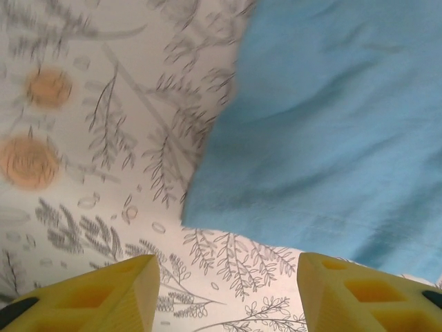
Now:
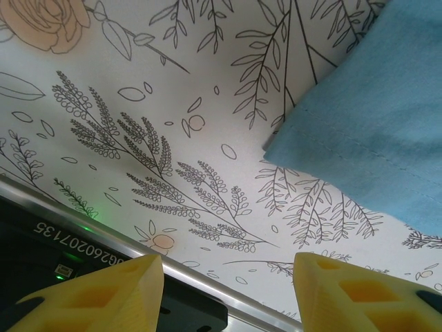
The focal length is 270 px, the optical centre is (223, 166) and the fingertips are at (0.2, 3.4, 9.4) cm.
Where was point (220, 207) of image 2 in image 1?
[166, 276]
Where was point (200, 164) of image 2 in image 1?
[141, 242]
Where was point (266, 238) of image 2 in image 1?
[212, 297]
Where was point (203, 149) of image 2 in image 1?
[140, 230]
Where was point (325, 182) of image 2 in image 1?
[235, 234]
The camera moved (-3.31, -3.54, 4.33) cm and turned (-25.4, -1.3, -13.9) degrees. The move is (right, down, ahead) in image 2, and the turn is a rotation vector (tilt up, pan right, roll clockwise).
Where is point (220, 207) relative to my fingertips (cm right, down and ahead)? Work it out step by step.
Same point in image 1: (166, 276)
Lens distortion: small
Corrected for the turn = (166, 276) rotated by (25.4, 1.3, 13.9) degrees = (167, 137)
Shift in y = 137 - 207 = -70 px
Pixels from centre = 137 - 166 = -29 px
Depth = (focal length * move down - pixels from centre * move ahead) / shift = (270 * (-3.54) - (-29) * 4.33) / (-70) = (-955.8 - (-125.57)) / (-70) = -830.23 / (-70) = 11.9 cm
Right of the camera = (x - centre x) * depth / focal length = (220 - 223) * 11.9 / 270 = -0.1 cm
Down from the camera = (y - centre y) * depth / focal length = (207 - 166) * 11.9 / 270 = 1.8 cm
From the fingertips = (right, down, depth) - fingertips = (-0.1, 1.8, 11.9) - (0.2, 3.4, 9.4) = (-0.3, -1.6, 2.5) cm
Between the fingers? no
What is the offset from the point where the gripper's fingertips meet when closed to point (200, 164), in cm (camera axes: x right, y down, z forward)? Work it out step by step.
Same point in image 1: (141, 242)
Lens distortion: small
Corrected for the turn = (141, 242) rotated by (25.4, 1.3, 13.9) degrees = (147, 100)
Shift in y = 100 - 164 = -64 px
Pixels from centre = 100 - 166 = -66 px
Depth = (focal length * move down - pixels from centre * move ahead) / shift = (270 * (-3.54) - (-66) * 4.33) / (-64) = (-955.8 - (-285.78)) / (-64) = -670.02 / (-64) = 10.5 cm
Right of the camera = (x - centre x) * depth / focal length = (200 - 223) * 10.5 / 270 = -0.9 cm
Down from the camera = (y - centre y) * depth / focal length = (164 - 166) * 10.5 / 270 = -0.1 cm
From the fingertips = (right, down, depth) - fingertips = (-0.9, -0.1, 10.5) - (0.2, 3.4, 9.4) = (-1.1, -3.5, 1.1) cm
Between the fingers? no
